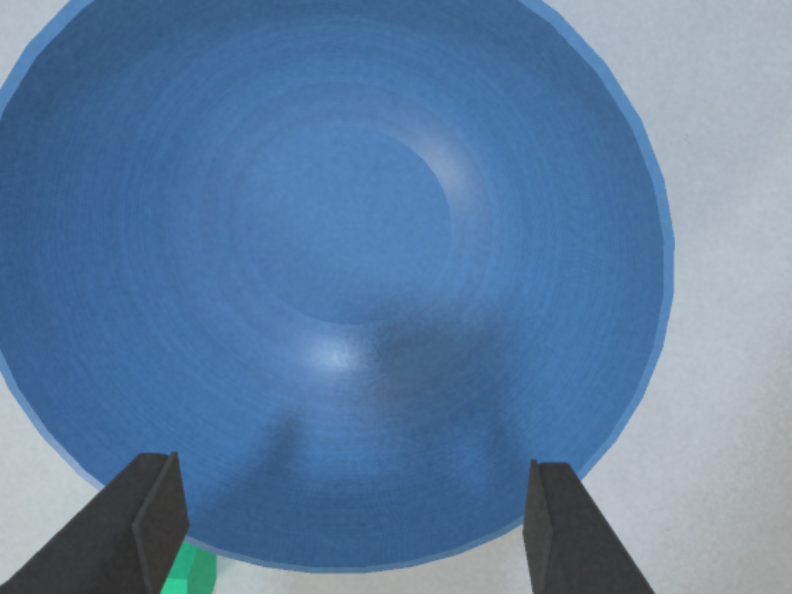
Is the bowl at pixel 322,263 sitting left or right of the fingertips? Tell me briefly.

The bowl at pixel 322,263 lies to the gripper's left.

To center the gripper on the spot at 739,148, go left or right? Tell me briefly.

With the gripper as reference, the spot at 739,148 sits to the right.

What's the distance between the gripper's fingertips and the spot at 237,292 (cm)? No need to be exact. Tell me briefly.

The Euclidean distance from the gripper fingertips to the spot at 237,292 is 18 cm.

